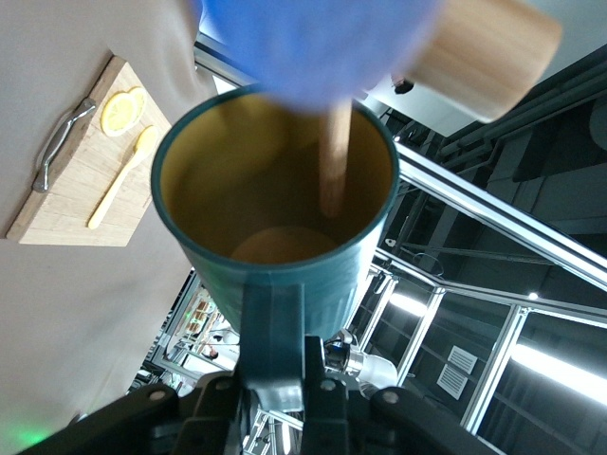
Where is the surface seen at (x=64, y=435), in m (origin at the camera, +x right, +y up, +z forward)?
(-0.061, -0.051, 0.092)

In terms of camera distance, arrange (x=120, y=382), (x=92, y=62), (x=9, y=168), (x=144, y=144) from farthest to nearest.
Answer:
(x=120, y=382), (x=144, y=144), (x=92, y=62), (x=9, y=168)

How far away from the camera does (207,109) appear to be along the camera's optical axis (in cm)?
12.7

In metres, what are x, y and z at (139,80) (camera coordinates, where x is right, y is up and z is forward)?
(-0.225, 0.204, 0.492)

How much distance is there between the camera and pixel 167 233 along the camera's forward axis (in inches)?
40.22

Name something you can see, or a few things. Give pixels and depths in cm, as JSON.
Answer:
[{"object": "thin wooden peg", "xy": [332, 160], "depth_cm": 13.6}, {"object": "cup", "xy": [276, 256], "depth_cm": 18.2}]

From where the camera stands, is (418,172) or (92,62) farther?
(418,172)

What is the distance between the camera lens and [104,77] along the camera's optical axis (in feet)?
1.366

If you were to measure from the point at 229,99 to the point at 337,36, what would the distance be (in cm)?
5.2

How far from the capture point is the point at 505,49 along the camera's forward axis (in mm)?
75

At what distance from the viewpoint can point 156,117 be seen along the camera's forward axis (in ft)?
1.880

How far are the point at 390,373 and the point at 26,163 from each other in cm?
109.8

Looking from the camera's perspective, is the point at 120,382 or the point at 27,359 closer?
the point at 27,359

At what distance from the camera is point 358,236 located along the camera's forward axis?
10.3cm

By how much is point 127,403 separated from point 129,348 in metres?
1.347

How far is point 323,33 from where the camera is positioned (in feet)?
0.303

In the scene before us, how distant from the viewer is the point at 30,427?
748 millimetres

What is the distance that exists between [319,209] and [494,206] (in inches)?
22.13
